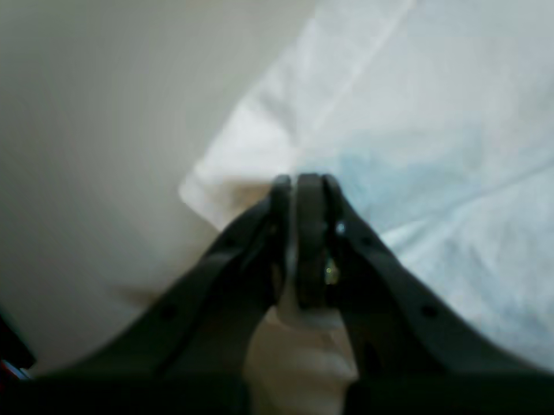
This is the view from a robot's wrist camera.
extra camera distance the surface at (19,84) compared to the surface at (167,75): 5.4 cm
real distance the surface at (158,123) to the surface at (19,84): 10.2 cm
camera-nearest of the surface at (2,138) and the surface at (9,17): the surface at (9,17)
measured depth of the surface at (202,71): 12.6 cm
